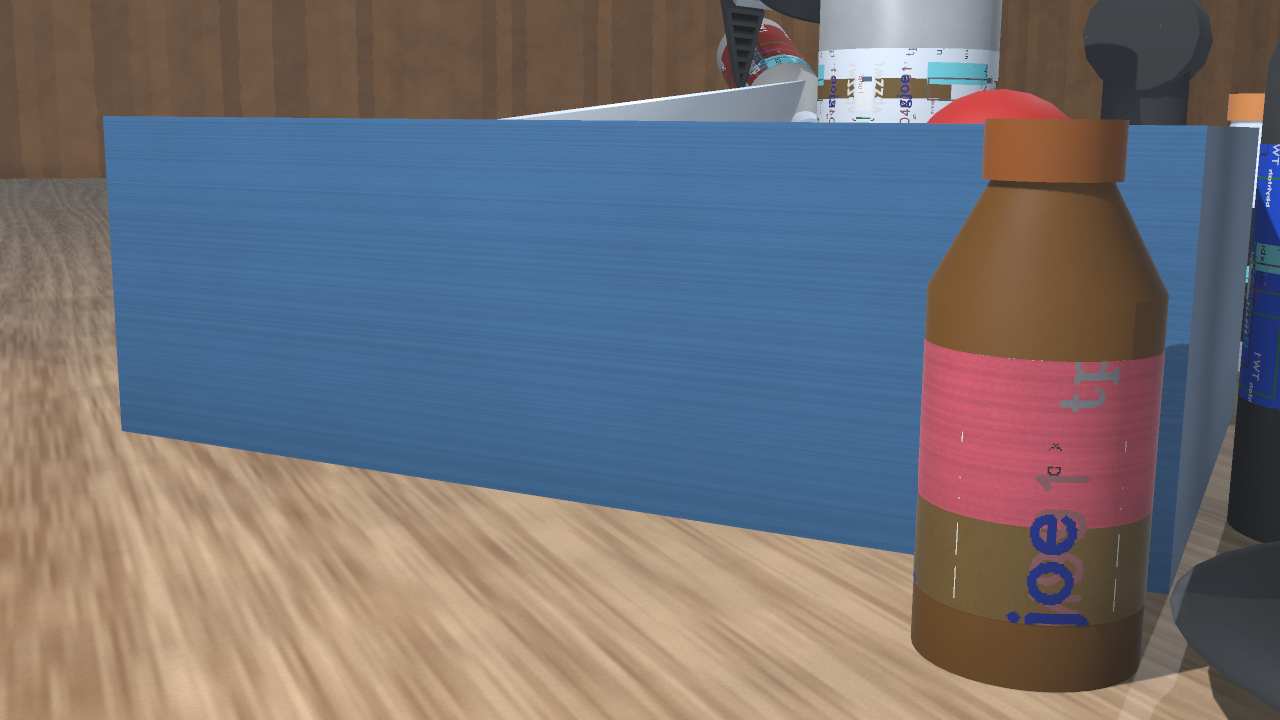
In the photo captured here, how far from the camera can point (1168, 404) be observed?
33.9 cm

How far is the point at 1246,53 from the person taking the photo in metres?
3.97

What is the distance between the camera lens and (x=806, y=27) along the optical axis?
3.33 meters

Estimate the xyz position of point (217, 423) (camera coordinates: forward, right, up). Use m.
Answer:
(0.492, -0.156, -0.023)

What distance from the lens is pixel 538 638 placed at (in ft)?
1.02

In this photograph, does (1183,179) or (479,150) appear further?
(479,150)

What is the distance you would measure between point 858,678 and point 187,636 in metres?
0.15

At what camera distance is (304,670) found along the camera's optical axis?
0.29 meters

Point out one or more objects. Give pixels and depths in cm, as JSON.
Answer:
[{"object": "bottle", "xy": [1040, 419], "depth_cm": 27.6}]

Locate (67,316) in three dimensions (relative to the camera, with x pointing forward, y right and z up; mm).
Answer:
(812, -349, 27)

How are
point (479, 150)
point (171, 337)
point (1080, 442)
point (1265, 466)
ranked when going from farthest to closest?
point (171, 337), point (479, 150), point (1265, 466), point (1080, 442)

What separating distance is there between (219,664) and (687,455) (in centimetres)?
15.8

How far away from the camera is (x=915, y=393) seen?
369 mm

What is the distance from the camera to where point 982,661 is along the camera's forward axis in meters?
0.29

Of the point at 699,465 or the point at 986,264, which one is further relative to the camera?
the point at 699,465

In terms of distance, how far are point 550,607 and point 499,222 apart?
0.460 ft

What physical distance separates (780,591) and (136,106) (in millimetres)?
2650

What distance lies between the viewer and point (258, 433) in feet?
1.59
